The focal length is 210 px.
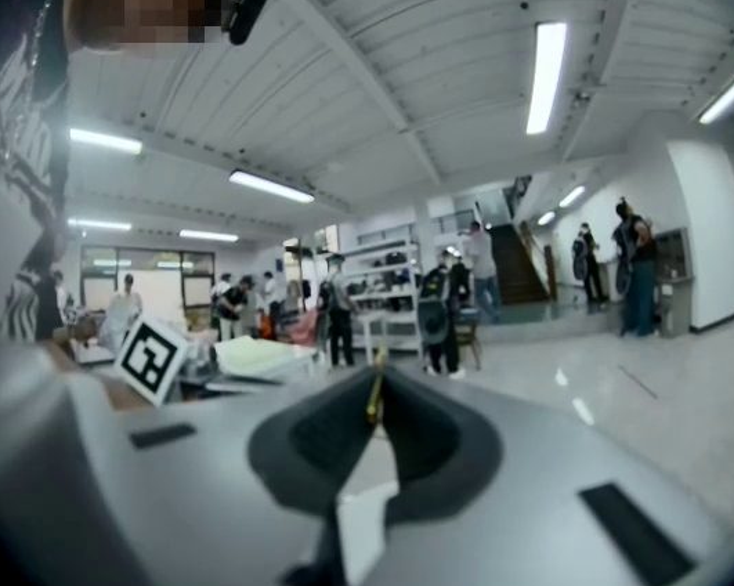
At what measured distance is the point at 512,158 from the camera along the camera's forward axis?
239.3cm

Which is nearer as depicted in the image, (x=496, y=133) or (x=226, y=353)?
(x=226, y=353)

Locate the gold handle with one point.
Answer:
(375,395)

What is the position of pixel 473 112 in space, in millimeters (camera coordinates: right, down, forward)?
(1102, -1869, 1514)

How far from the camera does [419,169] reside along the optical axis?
2.826 m

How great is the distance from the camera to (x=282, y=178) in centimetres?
270.9

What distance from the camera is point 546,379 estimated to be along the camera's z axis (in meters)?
1.652

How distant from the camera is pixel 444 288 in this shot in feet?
6.628

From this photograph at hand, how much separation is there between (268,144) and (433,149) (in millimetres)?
2110

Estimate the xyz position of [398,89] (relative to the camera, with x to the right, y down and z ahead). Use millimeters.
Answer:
(258, -1815, 1318)

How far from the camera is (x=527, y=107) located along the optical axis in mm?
1316

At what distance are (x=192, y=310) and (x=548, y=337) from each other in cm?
780.5

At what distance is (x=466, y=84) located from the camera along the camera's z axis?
120.2 cm

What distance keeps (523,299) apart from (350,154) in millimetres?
4904

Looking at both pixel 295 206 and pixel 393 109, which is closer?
pixel 393 109

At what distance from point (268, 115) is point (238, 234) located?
3.372 metres

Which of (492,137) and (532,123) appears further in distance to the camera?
(492,137)

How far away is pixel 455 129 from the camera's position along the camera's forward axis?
186.3 cm
